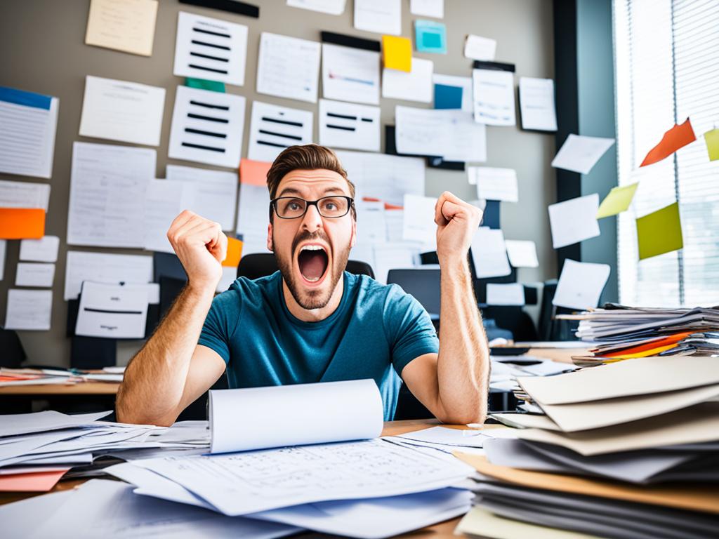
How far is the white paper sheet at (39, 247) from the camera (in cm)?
185.7
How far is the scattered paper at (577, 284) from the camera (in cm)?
237.3
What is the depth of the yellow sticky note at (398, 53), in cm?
238.5
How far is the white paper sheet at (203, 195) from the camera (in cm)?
209.8
